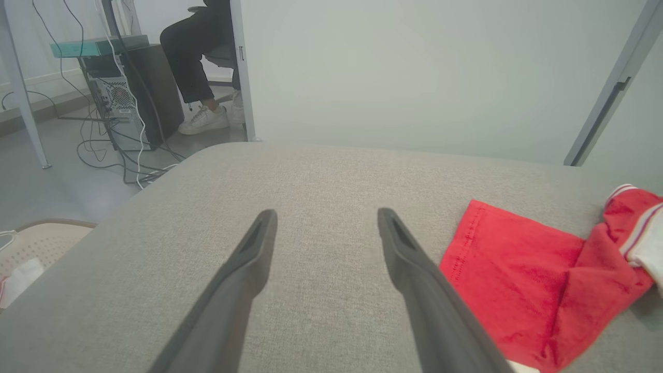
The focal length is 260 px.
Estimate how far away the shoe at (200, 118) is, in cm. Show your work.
True size ~ 27.0 cm
Endpoints: (182, 123), (226, 113)
Apparent size = sqrt((226 - 182)**2 + (123 - 113)**2) = 45 px
Distance from the camera = focal length * true size / apparent size = 260 * 27.0 / 45 = 156.0 cm
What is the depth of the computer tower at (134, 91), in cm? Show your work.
True size ~ 44.2 cm
Endpoints: (120, 53), (155, 148)
Apparent size = sqrt((155 - 120)**2 + (148 - 53)**2) = 101 px
Distance from the camera = focal length * true size / apparent size = 260 * 44.2 / 101 = 113.8 cm
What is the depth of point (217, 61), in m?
1.456
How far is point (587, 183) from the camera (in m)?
0.376
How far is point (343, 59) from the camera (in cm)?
67.8
